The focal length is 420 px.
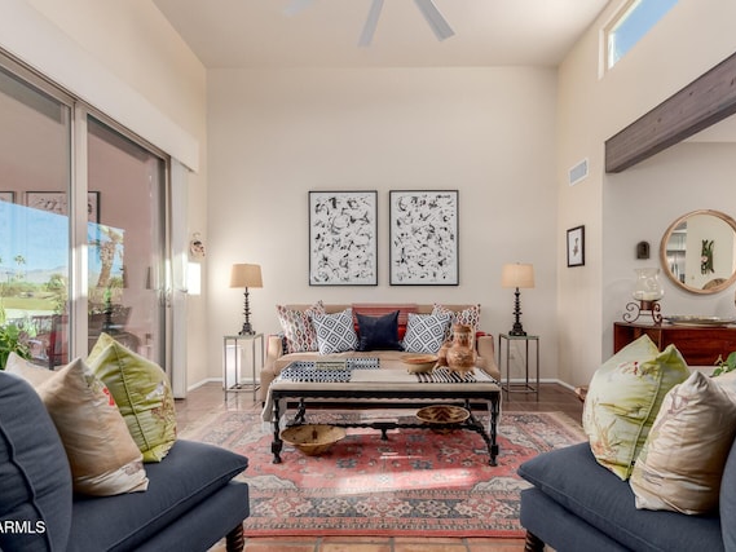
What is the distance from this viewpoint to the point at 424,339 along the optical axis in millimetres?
4071

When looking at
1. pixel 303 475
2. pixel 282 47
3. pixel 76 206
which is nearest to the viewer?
pixel 303 475

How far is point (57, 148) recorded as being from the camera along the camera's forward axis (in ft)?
9.00

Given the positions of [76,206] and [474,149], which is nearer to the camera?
[76,206]

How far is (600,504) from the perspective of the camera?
1276mm

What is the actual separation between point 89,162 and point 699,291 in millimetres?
5144

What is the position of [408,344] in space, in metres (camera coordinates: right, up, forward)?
(0.39, -0.67, 4.12)

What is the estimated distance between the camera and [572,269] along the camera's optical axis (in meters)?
4.41

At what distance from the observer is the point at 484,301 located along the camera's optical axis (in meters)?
4.78

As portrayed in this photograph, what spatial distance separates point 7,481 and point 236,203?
13.9 feet

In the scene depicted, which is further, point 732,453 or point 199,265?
point 199,265

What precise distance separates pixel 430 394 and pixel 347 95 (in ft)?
12.1

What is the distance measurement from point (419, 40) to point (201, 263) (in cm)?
332

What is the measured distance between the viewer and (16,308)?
241cm

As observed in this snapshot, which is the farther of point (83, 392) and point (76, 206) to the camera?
point (76, 206)

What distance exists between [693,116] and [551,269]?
2313 millimetres

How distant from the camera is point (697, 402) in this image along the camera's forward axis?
1107 millimetres

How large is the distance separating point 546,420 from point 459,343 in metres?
1.25

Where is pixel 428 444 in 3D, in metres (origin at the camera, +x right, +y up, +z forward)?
(0.41, -1.13, 2.82)

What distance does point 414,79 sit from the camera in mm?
4801

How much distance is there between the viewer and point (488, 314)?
15.7 ft

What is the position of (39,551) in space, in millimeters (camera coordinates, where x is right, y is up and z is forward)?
(-721, -605, 924)

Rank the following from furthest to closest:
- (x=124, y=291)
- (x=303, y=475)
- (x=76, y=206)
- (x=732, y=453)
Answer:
(x=124, y=291), (x=76, y=206), (x=303, y=475), (x=732, y=453)
